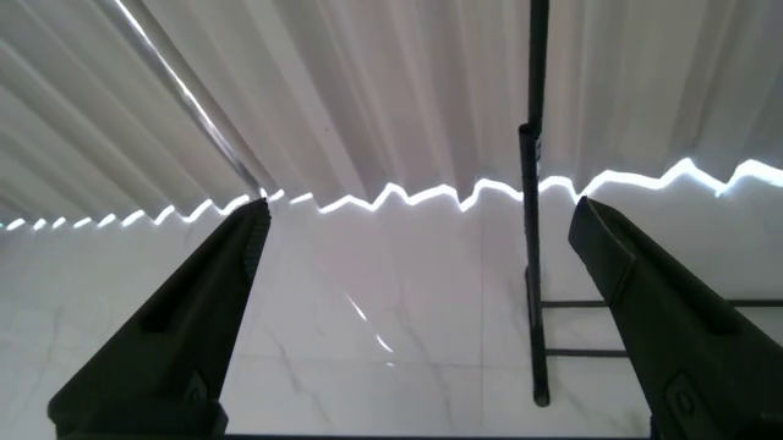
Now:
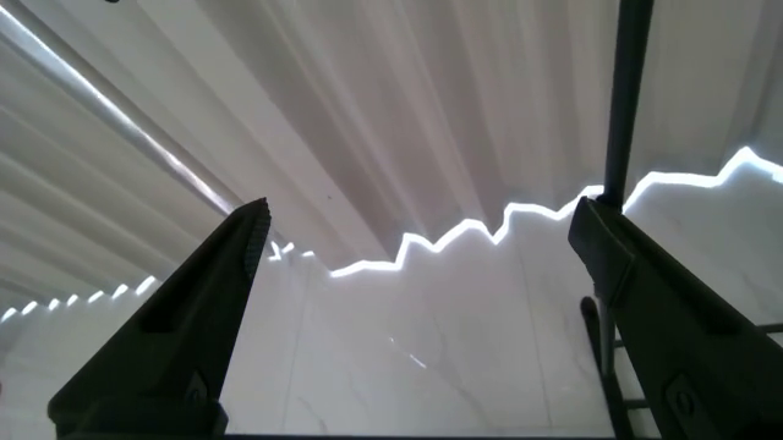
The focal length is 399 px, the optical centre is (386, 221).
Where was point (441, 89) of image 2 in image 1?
[430, 60]
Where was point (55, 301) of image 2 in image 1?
[42, 221]
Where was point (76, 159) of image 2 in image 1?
[94, 75]
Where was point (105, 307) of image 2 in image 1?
[90, 235]
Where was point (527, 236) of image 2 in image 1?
[492, 209]
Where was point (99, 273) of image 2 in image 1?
[90, 198]
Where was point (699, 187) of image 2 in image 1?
[644, 188]
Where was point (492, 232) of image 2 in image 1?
[461, 200]
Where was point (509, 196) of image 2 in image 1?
[481, 172]
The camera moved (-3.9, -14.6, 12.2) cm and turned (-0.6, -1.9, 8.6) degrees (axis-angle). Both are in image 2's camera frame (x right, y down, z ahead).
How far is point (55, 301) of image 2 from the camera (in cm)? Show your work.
In image 1: (42, 221)
Lens distortion: small
Without the rotation = (42, 221) rotated by (0.6, 1.9, -8.6) degrees = (68, 266)
Shift in y = 266 - 301 = -35 px
Pixels from centre = 266 - 221 = 45 px
Depth = (focal length · move down - pixels from centre · move ahead) / shift = (399 · (-14.6) - 45 · 12.2) / (-35) = (-5825.4 - 549) / (-35) = -6374.4 / (-35) = 182.1 cm
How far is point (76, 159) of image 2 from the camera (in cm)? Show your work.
In image 1: (94, 75)
Lens distortion: small
Without the rotation = (94, 75) rotated by (0.6, 1.9, -8.6) degrees = (95, 117)
Shift in y = 117 - 159 = -42 px
Pixels from centre = 117 - 221 = -104 px
Depth = (focal length · move down - pixels from centre · move ahead) / shift = (399 · (-14.6) - (-104) · 12.2) / (-42) = (-5825.4 - (-1268.8)) / (-42) = -4556.6 / (-42) = 108.5 cm
